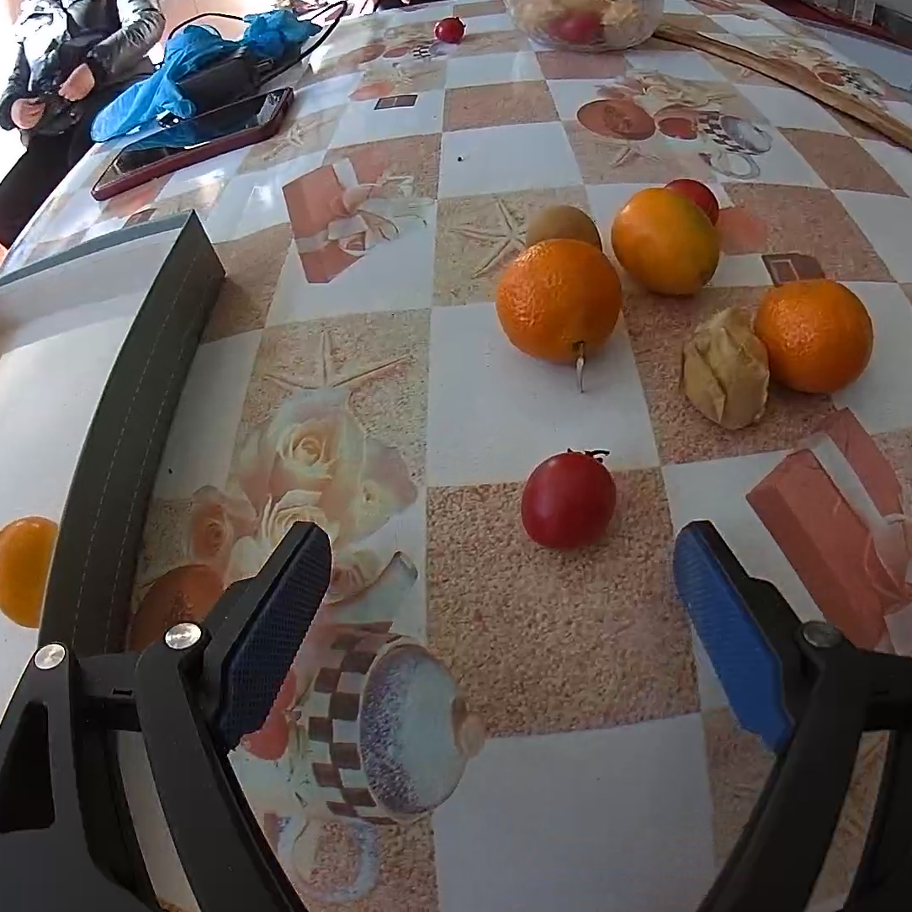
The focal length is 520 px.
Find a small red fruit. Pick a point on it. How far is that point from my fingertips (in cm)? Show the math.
Where the fingertips would meet: pixel (499, 527), depth ≈ 13.1 cm
Small red fruit: pixel (569, 498), depth ≈ 11.3 cm
Ahead = object depth - fingertip depth = 11.3 - 13.1 = -1.8 cm
Right of the fingertips ≈ 1.6 cm
Down from the fingertips ≈ -1.1 cm
Total distance = √(ahead² + right² + down²) = √((-1.8)² + 1.6² + (-1.1)²) = 2.6 cm
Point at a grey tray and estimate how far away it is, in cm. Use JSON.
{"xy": [127, 400], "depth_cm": 13.5}
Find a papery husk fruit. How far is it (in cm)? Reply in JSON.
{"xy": [726, 368], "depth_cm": 12.4}
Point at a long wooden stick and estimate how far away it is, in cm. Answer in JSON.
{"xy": [893, 130], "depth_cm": 22.7}
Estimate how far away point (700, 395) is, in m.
0.13
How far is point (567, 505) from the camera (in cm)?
11.3
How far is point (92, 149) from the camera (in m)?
0.34
